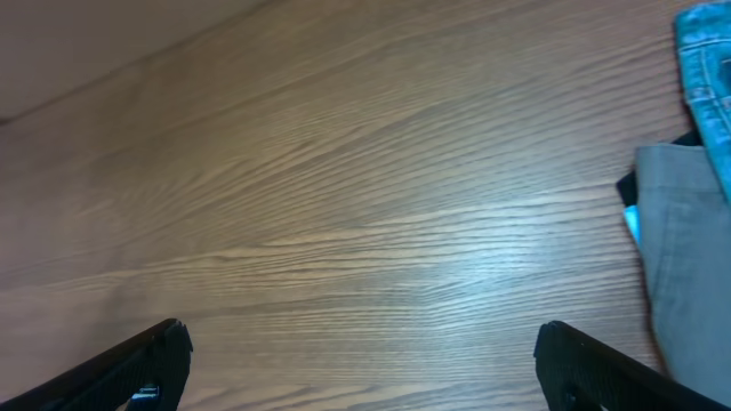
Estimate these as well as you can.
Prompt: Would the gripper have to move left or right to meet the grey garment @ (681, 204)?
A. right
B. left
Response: A

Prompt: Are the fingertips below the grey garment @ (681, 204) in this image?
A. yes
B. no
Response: A

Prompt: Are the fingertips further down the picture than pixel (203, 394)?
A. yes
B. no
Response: B

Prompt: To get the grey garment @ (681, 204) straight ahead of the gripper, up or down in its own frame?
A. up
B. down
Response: B

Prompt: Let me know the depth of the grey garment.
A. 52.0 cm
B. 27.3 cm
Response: B

